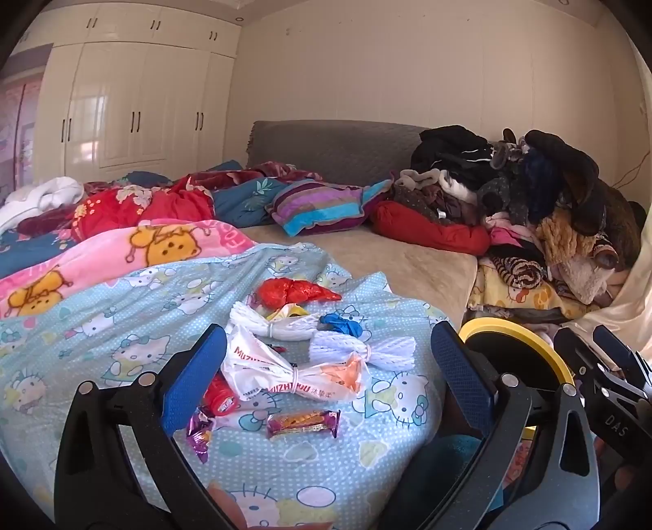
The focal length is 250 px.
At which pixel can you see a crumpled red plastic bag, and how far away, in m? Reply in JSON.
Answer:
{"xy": [297, 290], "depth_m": 0.431}

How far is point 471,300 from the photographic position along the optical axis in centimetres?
88.8

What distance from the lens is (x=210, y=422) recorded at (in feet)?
0.691

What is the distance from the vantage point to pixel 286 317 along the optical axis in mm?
410

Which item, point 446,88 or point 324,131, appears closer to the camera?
point 446,88

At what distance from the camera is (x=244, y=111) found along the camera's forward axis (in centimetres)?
245.6

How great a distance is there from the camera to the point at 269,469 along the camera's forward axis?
0.177 meters

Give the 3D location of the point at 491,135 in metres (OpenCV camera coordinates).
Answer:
(1.163, -0.869, 1.314)

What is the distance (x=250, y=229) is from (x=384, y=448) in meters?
0.866

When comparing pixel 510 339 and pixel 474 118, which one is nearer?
pixel 510 339

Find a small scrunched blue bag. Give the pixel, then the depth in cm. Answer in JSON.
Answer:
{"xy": [341, 324], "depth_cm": 36.9}

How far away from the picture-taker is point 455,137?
106.8 centimetres

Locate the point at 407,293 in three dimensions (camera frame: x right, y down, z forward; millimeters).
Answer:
(190, 79, 557)

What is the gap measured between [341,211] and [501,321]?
69.4 centimetres

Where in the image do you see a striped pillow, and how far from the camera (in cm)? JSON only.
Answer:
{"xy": [322, 205], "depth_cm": 91.3}

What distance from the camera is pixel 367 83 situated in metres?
1.678

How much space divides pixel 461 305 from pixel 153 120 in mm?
2989

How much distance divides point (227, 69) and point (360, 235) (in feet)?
9.768

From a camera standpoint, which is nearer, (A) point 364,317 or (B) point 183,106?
(A) point 364,317

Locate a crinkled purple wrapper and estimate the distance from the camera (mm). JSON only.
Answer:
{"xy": [199, 433], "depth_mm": 194}

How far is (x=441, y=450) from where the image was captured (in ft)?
0.643

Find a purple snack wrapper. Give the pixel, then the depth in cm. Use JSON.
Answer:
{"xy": [304, 424], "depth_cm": 21.2}

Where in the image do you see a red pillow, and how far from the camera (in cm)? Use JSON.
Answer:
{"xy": [432, 228], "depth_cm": 92.4}
